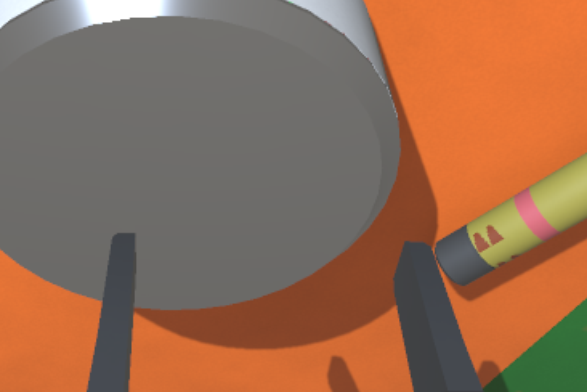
<question>State the distance between the gripper fingertips and the can.</question>
<answer>0.038 m</answer>
<question>how far is the marker in front of gripper along the direction its pointing</question>
<answer>0.060 m</answer>
<question>How far is the marker displaced sideways from the gripper fingers?</question>
<answer>right 0.076 m</answer>
